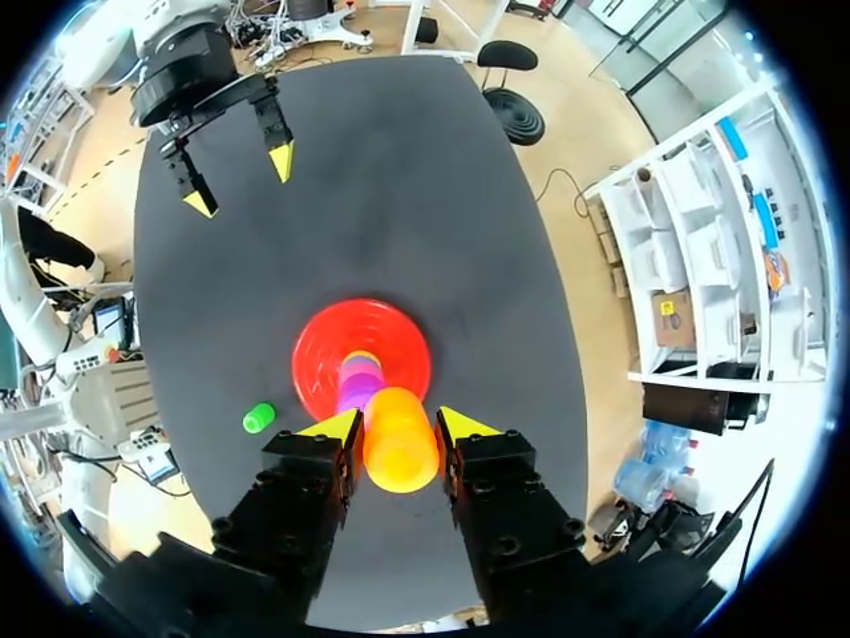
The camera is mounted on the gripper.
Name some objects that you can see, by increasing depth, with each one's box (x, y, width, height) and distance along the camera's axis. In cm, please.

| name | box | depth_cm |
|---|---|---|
| green cup | [243, 403, 33, 32] | 27.6 |
| red plate | [292, 299, 140, 122] | 32.7 |
| white storage bin | [614, 179, 37, 52] | 105.0 |
| cardboard box | [611, 266, 17, 33] | 119.9 |
| cardboard box | [598, 233, 24, 32] | 121.5 |

